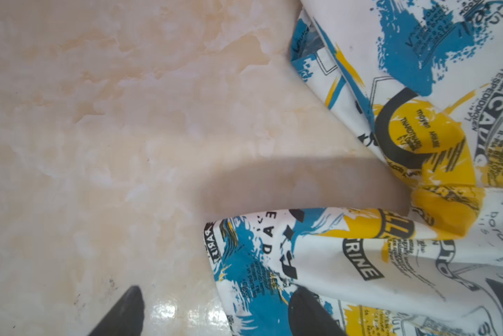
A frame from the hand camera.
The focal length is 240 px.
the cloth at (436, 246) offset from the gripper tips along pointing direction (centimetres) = 6
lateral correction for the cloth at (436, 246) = right
